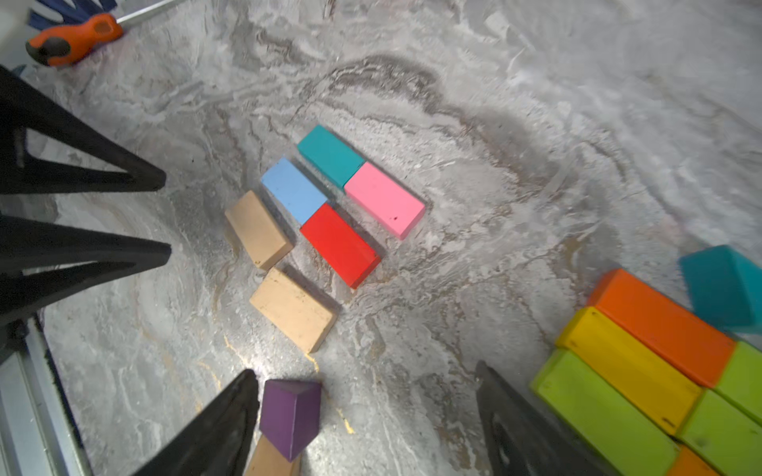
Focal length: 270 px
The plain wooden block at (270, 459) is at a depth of 5.7 inches.
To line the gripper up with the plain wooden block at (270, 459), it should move 2.1 inches to the left and 3.1 inches down.
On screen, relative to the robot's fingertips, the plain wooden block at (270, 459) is lower.
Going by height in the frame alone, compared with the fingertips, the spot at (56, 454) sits lower.
